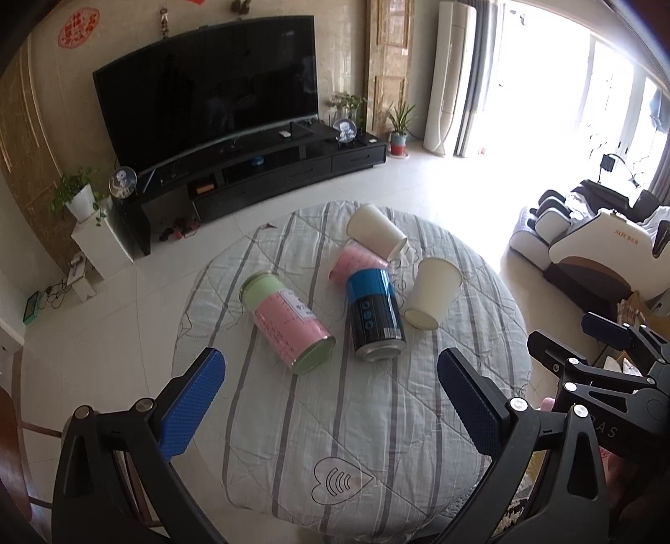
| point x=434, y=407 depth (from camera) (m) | 0.282 |
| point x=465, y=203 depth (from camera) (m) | 1.804 |
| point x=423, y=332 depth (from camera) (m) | 0.354 |
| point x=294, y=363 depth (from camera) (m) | 0.280 |
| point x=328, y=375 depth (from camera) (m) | 0.315 |
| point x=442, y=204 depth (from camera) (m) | 1.776 |
